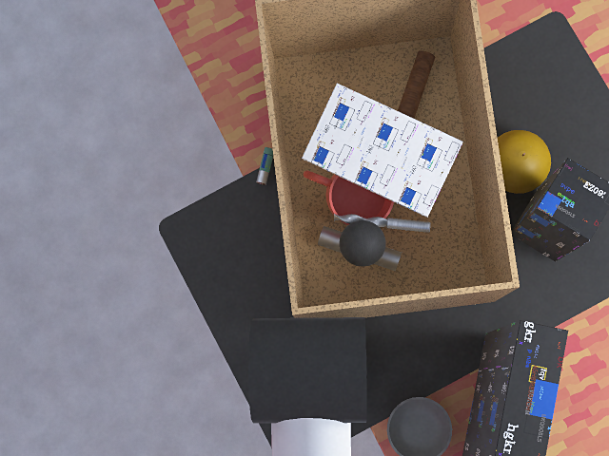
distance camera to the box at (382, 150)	4 feet
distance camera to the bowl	5 feet
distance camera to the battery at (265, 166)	5 feet
